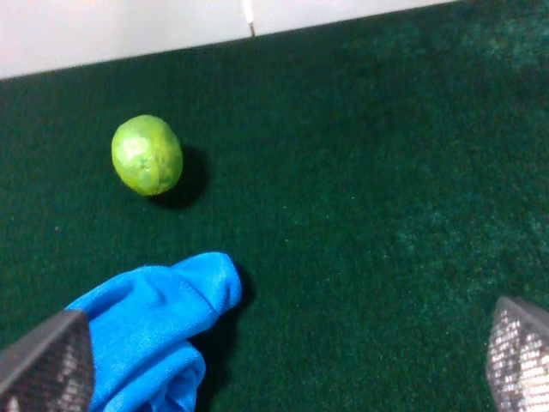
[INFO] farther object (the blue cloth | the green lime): The green lime.
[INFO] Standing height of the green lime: 6.5 cm.
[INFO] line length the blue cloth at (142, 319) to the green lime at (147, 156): 16.0 cm.
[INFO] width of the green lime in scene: 6.5 cm.
